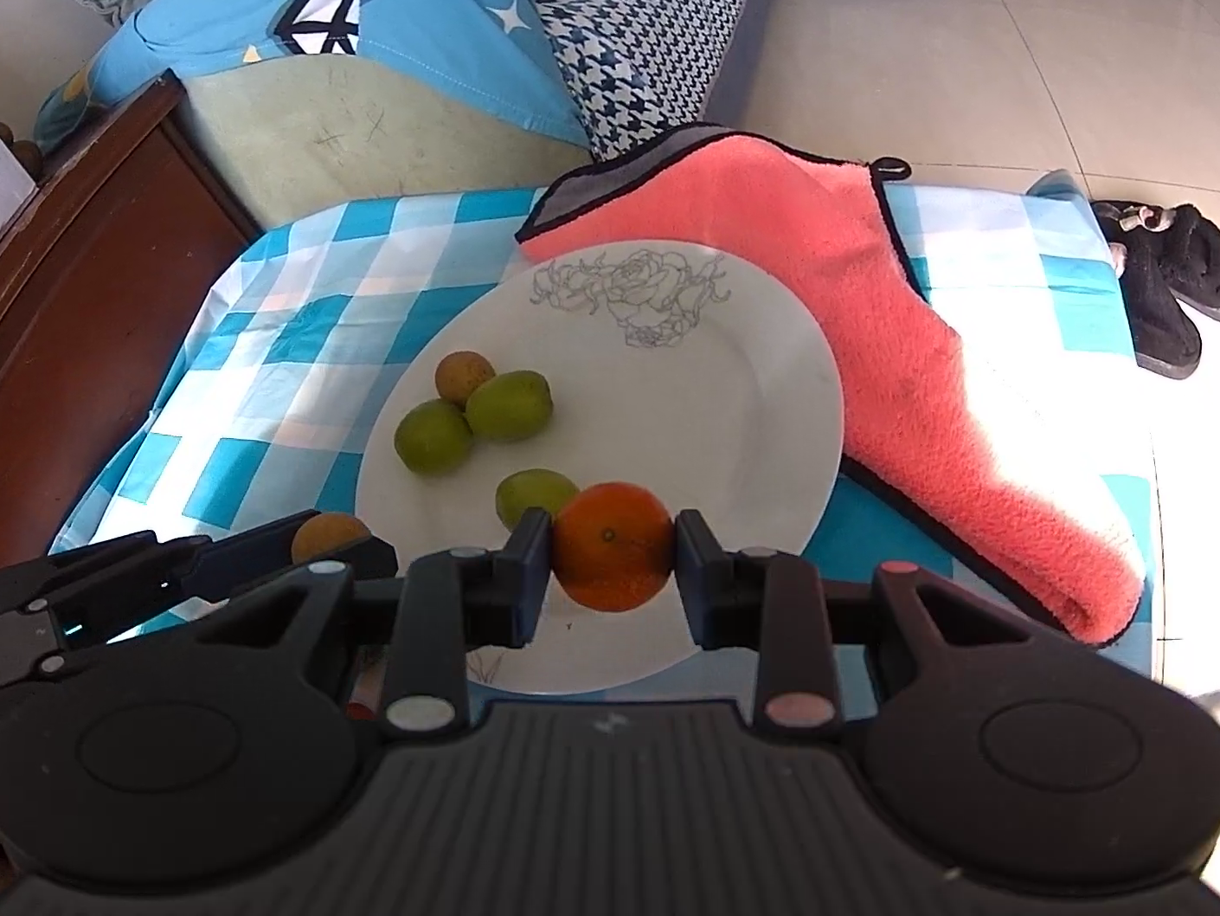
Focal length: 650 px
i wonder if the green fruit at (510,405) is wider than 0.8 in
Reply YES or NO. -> YES
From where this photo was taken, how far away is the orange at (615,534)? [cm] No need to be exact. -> ~13 cm
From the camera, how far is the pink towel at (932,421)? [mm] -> ~192 mm
